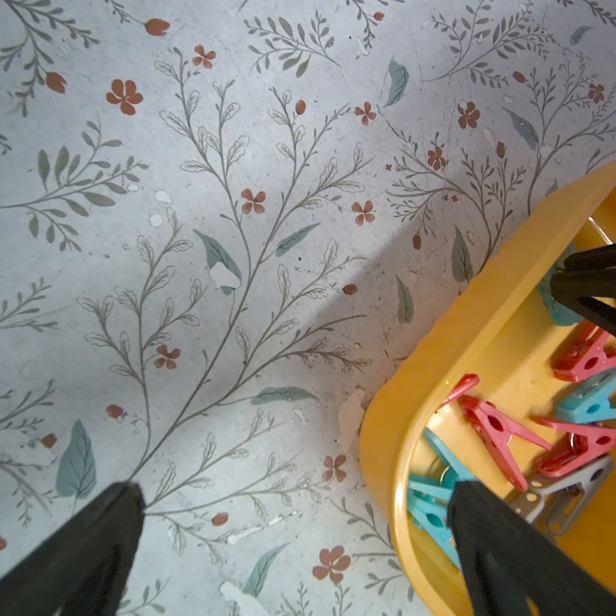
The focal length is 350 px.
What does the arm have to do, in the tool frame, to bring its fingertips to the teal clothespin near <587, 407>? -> 16.1 centimetres to the right, 5.3 centimetres down, 9.2 centimetres forward
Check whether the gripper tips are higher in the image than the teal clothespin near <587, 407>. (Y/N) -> N
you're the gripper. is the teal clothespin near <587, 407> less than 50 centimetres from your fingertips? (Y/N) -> Y
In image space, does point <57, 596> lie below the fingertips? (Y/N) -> Y
